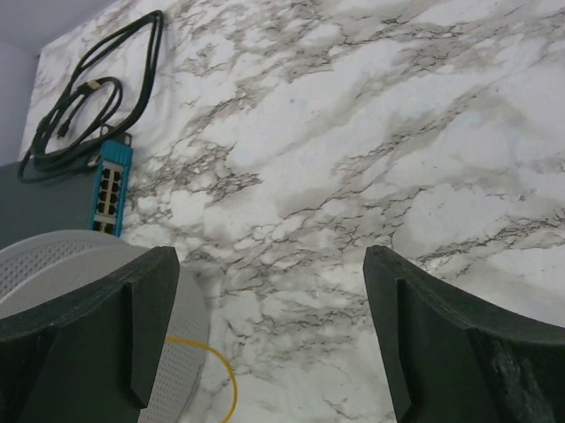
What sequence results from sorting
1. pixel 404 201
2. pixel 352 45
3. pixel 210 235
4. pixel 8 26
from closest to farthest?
pixel 404 201 < pixel 352 45 < pixel 210 235 < pixel 8 26

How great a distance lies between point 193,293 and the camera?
34.6 centimetres

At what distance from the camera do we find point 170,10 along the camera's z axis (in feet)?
1.71

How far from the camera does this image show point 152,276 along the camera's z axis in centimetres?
12.2

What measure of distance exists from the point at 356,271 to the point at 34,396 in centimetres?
25.8

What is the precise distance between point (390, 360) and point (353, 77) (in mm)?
275

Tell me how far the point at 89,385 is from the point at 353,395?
9.55 inches

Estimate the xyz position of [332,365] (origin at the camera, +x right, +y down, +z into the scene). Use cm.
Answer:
(3.8, 11.7, 30.0)

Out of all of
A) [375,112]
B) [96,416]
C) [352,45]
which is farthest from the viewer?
[352,45]

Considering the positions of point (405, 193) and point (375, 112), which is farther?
point (375, 112)

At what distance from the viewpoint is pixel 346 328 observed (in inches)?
11.77

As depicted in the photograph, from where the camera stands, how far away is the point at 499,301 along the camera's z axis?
24.6 cm

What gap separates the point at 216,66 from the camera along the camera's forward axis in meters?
0.44

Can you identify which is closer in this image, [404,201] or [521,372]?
[521,372]

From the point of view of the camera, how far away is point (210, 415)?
13.92 inches

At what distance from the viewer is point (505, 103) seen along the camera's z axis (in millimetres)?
266

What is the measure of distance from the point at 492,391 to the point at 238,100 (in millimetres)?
389

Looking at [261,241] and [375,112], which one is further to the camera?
[261,241]

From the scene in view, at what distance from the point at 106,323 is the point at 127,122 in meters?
0.40

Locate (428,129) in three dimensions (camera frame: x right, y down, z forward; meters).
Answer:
(0.110, -0.062, 0.293)

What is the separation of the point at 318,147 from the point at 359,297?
0.13 m

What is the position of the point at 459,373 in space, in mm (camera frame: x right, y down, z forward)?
(32, 30, 72)

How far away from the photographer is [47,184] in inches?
20.27
